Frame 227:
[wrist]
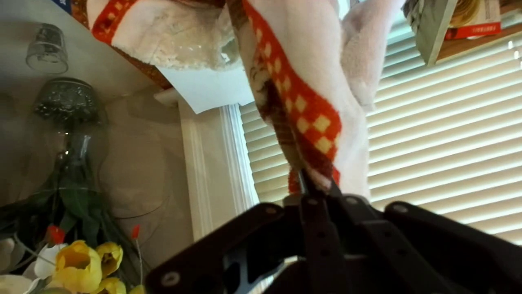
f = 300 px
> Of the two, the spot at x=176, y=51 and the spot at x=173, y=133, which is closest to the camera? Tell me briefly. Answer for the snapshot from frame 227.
the spot at x=176, y=51
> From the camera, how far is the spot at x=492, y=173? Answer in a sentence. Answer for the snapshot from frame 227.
It's 40.2 cm away.
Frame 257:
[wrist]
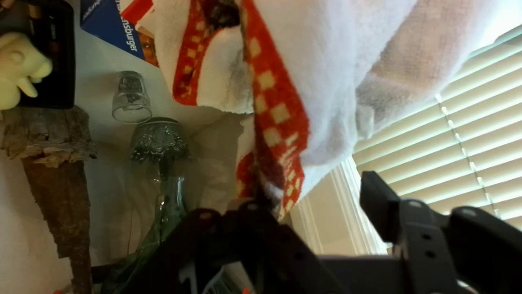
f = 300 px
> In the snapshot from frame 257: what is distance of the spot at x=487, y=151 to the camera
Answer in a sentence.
It's about 34.2 cm away.
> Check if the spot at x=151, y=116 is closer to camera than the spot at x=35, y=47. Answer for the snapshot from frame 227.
nope
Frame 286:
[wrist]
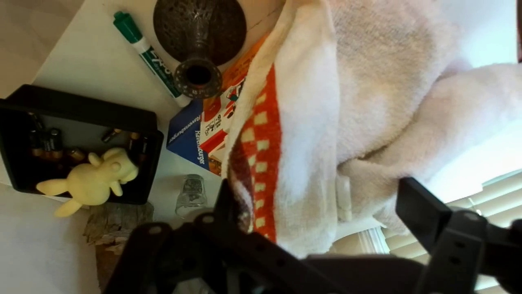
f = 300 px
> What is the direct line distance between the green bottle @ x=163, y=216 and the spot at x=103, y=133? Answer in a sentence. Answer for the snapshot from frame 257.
They're about 19.6 cm apart.
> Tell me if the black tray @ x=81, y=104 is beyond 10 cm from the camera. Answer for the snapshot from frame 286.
yep
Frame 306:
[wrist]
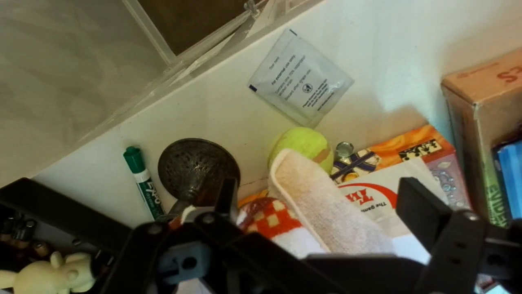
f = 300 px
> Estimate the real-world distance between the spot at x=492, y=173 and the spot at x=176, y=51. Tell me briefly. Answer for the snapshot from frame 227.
~43.1 cm
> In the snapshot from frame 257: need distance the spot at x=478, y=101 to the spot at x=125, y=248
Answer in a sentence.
It's about 55.8 cm.
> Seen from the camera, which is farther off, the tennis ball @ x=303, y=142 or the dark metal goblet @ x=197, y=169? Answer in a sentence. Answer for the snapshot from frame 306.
That would be the dark metal goblet.
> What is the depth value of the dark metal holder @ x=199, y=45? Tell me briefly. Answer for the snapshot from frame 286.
Roughly 27.6 cm from the viewpoint.
